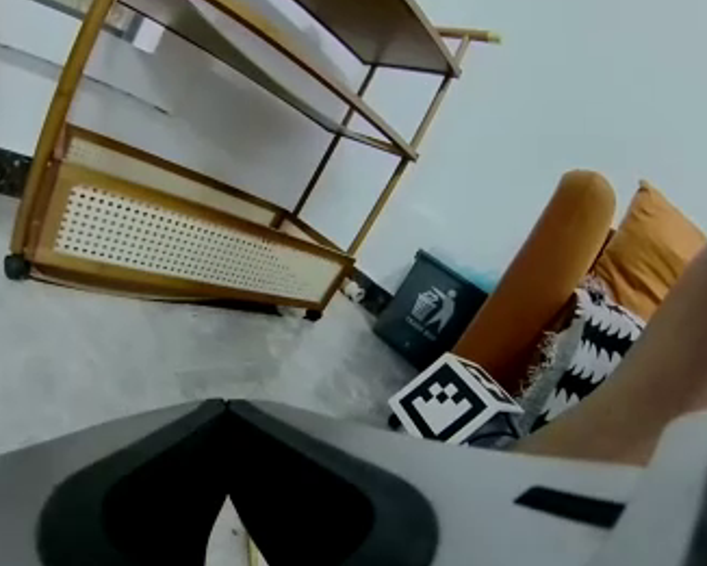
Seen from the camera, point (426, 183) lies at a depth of 123 centimetres.
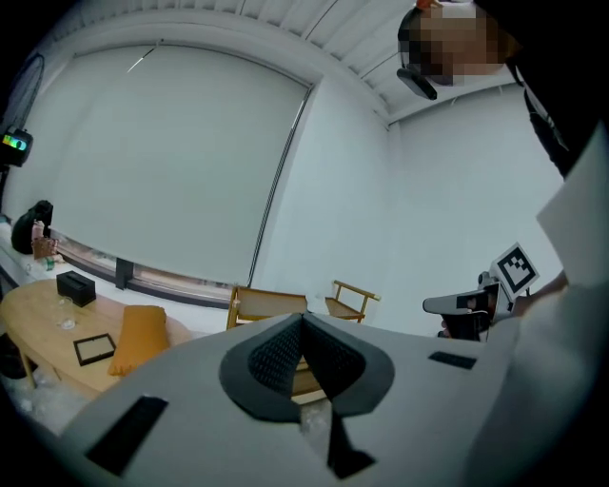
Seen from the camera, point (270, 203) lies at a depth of 91 centimetres.
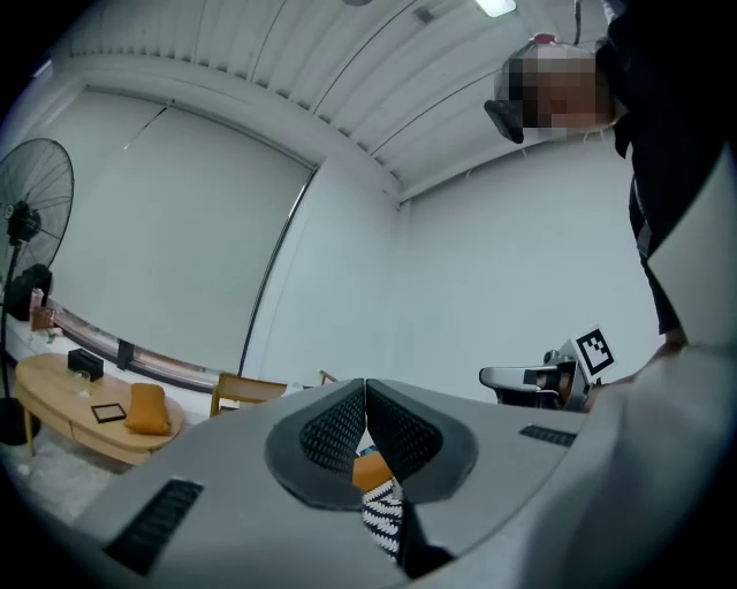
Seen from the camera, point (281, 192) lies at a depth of 127 centimetres.
